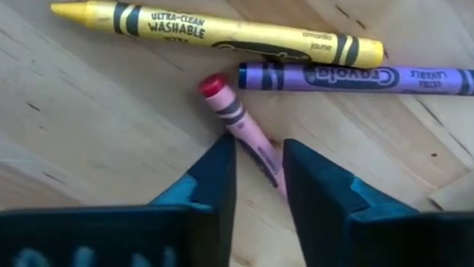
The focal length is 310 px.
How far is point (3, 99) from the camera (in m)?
0.099
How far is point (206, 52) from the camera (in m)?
0.091
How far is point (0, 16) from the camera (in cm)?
8.5
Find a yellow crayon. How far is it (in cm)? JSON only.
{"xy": [286, 43], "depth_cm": 8.5}
